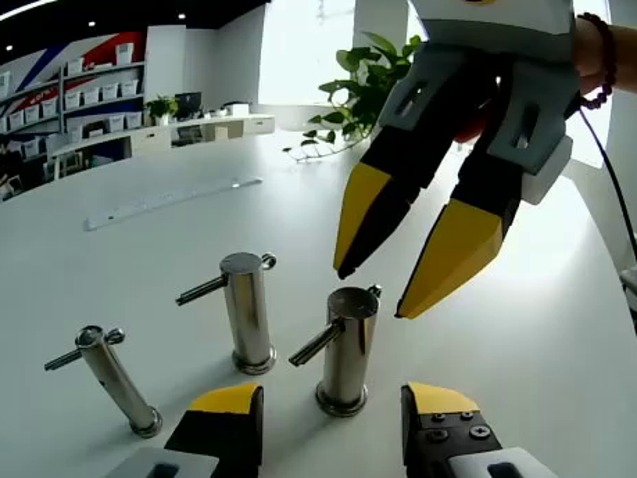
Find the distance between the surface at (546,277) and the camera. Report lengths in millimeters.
250
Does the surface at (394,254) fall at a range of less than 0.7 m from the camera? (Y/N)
Y
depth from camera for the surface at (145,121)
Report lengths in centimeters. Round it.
402
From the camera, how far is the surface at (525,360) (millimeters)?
152
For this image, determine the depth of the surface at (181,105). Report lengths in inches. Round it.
122
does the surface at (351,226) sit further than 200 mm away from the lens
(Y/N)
N
